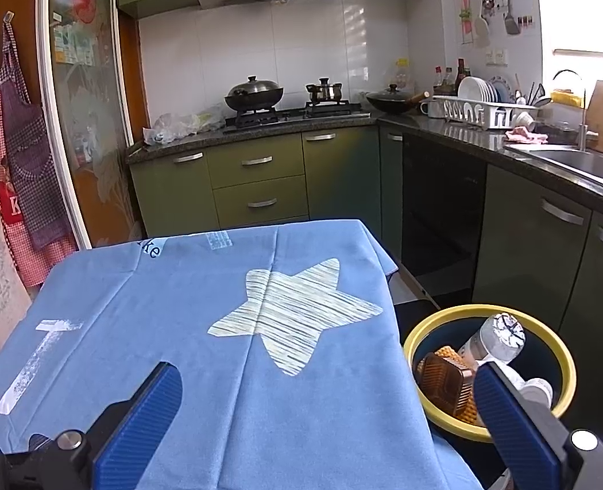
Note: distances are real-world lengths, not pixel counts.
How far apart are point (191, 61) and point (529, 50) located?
1.806m

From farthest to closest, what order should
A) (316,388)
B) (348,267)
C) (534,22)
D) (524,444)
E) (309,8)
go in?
(309,8)
(534,22)
(348,267)
(316,388)
(524,444)

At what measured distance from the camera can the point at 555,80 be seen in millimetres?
1073

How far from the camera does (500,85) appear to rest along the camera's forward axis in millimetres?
1353

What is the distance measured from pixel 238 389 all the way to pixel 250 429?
2.12 inches

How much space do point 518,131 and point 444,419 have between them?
1057 millimetres

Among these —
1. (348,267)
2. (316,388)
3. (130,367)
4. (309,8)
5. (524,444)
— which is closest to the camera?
(524,444)

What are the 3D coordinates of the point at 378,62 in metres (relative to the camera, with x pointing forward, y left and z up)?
(2.014, -0.469, 1.175)

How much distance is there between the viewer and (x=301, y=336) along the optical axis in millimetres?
393

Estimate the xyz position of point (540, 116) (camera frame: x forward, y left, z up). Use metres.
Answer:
(1.156, -0.977, 0.559)

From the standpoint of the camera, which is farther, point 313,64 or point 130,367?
point 313,64

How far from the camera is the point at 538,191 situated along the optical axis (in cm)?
70.4

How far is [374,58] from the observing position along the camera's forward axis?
6.561ft

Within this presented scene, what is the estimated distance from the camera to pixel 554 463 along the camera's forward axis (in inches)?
2.03

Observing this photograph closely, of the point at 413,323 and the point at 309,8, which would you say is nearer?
the point at 413,323

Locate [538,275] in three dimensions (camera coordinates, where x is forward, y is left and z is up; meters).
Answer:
(0.750, -0.602, -0.069)

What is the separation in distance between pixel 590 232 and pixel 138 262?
0.906 metres

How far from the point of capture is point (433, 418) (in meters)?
0.315

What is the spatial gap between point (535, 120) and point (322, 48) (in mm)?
1337

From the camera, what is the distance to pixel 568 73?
0.993m

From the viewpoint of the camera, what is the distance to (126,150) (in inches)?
63.13

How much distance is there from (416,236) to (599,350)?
100.7 centimetres

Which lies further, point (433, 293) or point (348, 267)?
point (433, 293)
